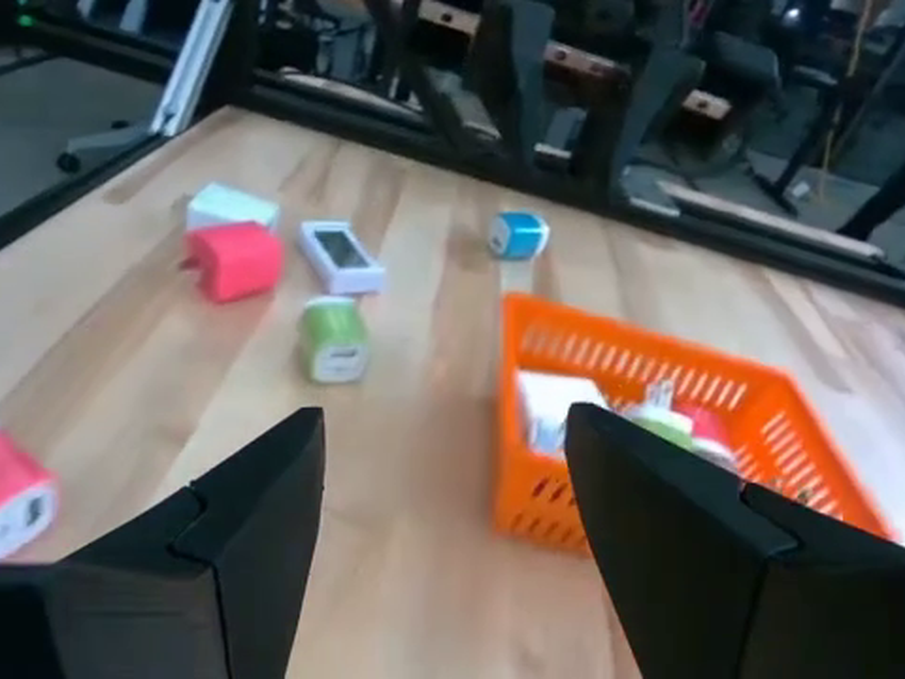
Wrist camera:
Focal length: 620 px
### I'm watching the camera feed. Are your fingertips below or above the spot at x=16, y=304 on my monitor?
below

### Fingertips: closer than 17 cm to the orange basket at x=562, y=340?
no

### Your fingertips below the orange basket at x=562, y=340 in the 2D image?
yes

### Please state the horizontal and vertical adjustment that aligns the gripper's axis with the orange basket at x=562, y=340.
right 7.0 cm, then down 5.7 cm

